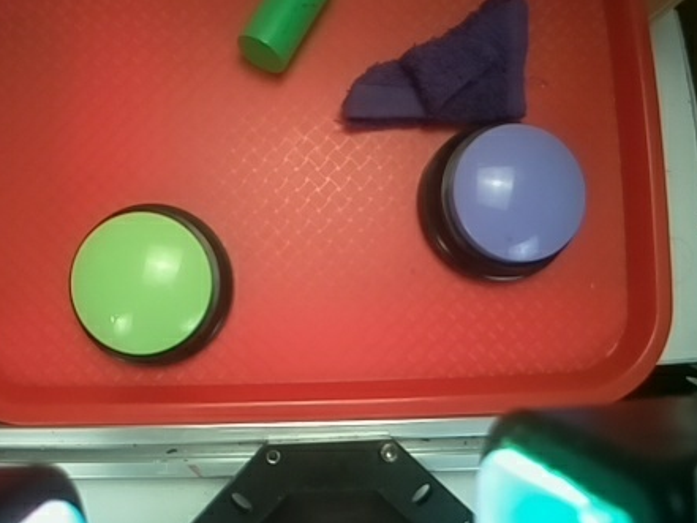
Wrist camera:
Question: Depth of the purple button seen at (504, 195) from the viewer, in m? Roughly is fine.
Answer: About 0.27 m from the camera.

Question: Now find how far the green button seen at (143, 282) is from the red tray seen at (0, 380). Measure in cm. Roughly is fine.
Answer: I'd say 10 cm.

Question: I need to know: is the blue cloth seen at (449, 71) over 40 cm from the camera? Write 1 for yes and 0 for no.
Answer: 0

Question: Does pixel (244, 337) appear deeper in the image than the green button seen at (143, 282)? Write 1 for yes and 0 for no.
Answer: 1

